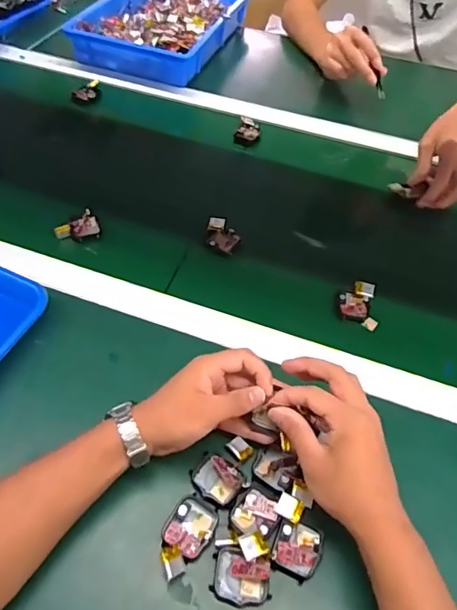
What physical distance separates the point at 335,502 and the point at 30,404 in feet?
1.077

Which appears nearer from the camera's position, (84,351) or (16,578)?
(16,578)

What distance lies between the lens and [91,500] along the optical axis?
41.2 cm

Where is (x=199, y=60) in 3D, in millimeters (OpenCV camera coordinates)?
(-51, -422, 834)

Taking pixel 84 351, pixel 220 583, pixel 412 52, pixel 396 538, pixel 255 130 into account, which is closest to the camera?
pixel 396 538

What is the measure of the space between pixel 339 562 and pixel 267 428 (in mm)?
120

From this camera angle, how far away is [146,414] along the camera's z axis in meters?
0.427

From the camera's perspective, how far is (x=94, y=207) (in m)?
1.511

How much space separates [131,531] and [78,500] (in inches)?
2.15

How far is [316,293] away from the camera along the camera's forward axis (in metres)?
0.639

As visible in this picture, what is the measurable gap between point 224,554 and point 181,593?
0.044m

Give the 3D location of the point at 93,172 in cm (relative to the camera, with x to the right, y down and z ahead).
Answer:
(-41.1, -40.4, 148.2)

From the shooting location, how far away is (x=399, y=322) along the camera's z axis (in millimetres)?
615

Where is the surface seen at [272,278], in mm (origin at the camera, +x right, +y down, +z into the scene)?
(56, -35, 643)

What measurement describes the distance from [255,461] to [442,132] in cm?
52.0

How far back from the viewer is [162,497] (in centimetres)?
43.7

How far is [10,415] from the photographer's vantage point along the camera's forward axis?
51.6 centimetres

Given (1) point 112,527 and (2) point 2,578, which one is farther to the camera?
(1) point 112,527

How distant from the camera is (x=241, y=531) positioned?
0.424 meters

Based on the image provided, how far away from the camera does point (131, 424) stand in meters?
0.421

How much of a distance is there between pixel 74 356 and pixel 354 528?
1.100 ft

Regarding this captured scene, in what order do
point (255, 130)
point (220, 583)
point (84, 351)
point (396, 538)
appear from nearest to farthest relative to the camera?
1. point (396, 538)
2. point (220, 583)
3. point (84, 351)
4. point (255, 130)

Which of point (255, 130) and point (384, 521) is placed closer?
point (384, 521)
